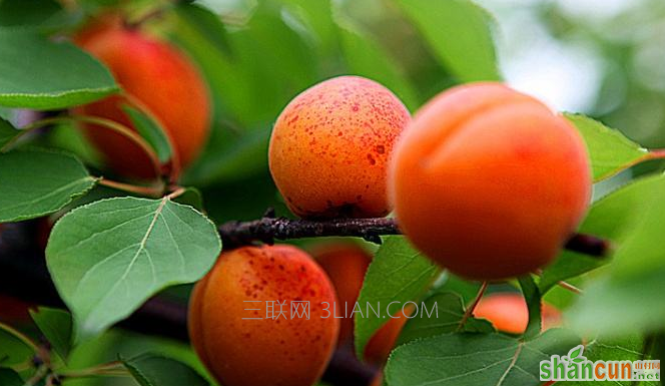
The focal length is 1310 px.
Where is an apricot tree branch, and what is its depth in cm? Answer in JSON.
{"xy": [355, 228], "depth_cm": 39.3}
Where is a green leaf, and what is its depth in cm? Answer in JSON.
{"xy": [126, 256], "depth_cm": 38.3}
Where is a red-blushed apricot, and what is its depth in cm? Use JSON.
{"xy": [489, 181], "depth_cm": 32.5}
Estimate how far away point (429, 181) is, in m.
0.33
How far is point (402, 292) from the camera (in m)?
0.45
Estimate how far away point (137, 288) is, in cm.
36.2
